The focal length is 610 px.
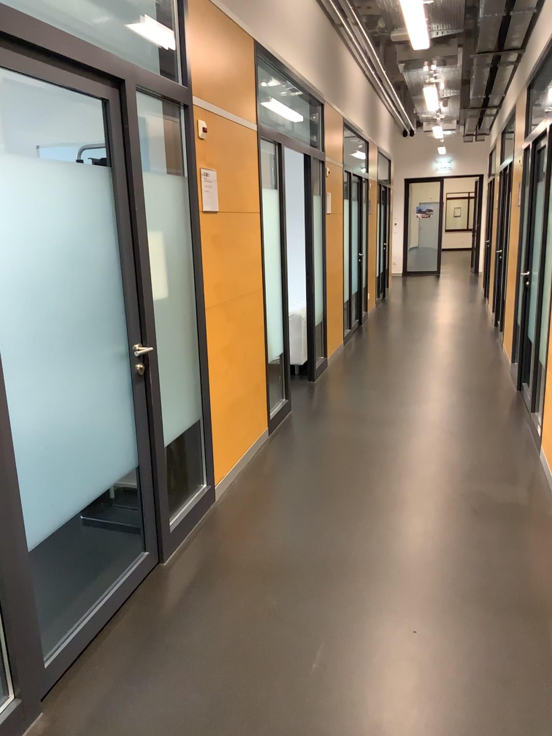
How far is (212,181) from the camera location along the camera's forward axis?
3326mm

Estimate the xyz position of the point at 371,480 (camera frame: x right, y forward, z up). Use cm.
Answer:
(57, 361, -71)

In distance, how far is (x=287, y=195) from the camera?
15.5ft

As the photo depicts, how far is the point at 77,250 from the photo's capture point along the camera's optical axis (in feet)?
7.17

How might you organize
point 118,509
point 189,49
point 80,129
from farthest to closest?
1. point 80,129
2. point 118,509
3. point 189,49

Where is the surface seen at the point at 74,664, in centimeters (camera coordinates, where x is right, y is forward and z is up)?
(-72, 218, -109)

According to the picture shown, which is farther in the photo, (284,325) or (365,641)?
(284,325)

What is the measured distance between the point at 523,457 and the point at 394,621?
6.21 feet

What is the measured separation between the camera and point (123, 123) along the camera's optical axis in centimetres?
235

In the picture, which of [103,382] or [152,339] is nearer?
[103,382]

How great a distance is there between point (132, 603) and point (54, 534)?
0.73 meters

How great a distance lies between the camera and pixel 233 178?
142 inches

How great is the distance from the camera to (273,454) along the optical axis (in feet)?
13.3

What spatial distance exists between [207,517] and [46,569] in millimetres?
837

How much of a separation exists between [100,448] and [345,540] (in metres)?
1.28

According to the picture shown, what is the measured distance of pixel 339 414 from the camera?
477cm

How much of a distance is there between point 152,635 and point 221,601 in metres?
0.32

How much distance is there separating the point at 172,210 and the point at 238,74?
1.27m

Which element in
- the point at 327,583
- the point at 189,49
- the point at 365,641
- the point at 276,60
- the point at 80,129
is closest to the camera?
the point at 365,641

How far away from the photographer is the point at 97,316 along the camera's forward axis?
2.33m

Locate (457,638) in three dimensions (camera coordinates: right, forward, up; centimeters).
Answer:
(67, 224, -102)

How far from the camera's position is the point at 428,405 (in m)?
4.88

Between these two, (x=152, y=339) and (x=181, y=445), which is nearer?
(x=152, y=339)
